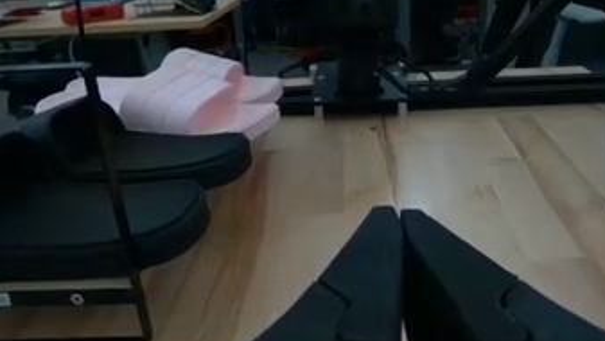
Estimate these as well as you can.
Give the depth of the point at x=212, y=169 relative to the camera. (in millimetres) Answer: 452 millimetres
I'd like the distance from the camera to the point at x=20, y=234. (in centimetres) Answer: 37.8 centimetres
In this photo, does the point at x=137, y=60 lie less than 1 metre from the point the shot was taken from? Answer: no
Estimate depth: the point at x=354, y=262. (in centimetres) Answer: 8.1 centimetres
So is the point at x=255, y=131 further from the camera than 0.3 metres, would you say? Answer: yes
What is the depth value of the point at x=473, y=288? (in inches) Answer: 2.8 inches
